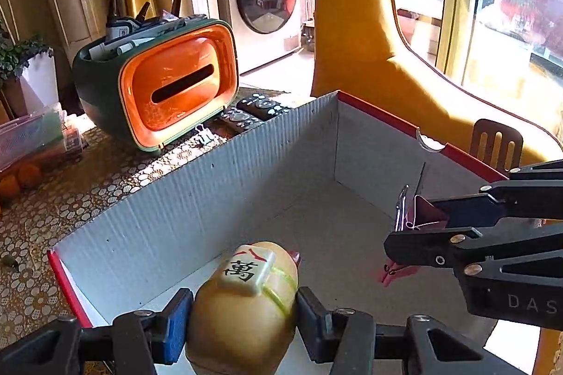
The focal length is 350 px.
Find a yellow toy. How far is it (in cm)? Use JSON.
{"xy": [243, 316], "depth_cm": 12.3}
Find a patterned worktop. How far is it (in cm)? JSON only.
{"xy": [15, 275], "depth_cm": 32.3}
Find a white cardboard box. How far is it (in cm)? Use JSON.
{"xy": [201, 191], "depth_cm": 26.1}
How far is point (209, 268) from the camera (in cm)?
30.5
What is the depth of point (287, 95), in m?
0.54
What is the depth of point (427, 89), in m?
0.55
